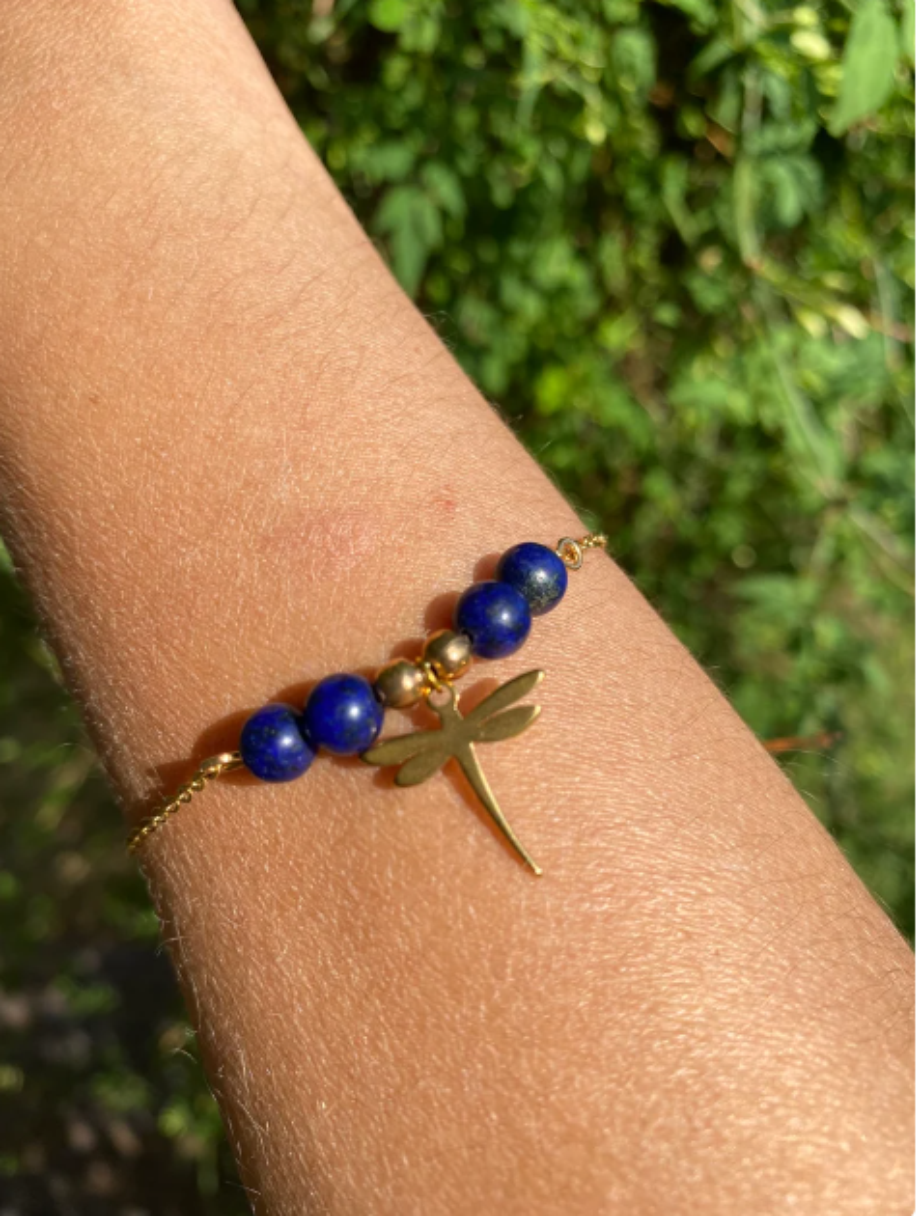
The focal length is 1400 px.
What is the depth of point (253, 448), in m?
0.15
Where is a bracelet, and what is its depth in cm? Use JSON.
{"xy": [406, 688], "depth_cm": 14.1}
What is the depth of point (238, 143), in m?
0.16
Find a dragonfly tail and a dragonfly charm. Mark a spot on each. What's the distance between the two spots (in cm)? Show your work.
Dragonfly tail: pixel (493, 805), depth ≈ 13.4 cm
Dragonfly charm: pixel (462, 742), depth ≈ 13.9 cm
Offset in the image plane ≈ 0.6 cm
Depth offset = 13.9 − 13.4 = 0.5 cm
Distance = √(offset in the image plane² + depth offset²) = √(0.6² + 0.5²) = 0.8 cm
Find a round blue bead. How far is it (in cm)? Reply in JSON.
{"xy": [275, 744], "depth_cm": 13.8}
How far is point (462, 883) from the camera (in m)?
0.13
